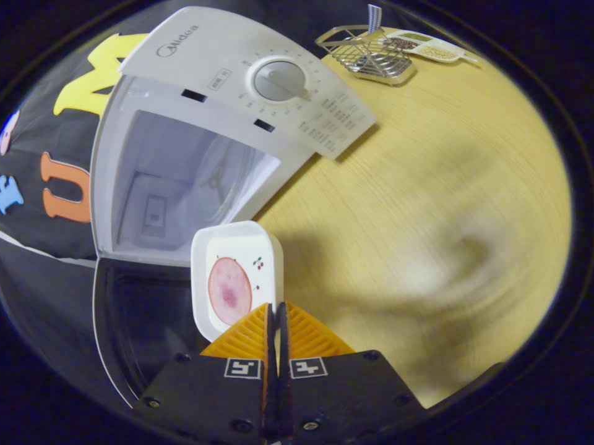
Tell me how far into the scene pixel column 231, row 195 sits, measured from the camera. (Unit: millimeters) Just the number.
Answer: 293
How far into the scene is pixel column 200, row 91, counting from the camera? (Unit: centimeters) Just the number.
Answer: 9.6
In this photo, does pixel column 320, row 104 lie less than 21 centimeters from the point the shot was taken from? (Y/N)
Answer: Y
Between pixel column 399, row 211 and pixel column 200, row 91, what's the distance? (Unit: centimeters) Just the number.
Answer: 20.1
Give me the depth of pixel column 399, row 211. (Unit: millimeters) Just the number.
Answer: 172
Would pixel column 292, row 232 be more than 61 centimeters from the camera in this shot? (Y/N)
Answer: N
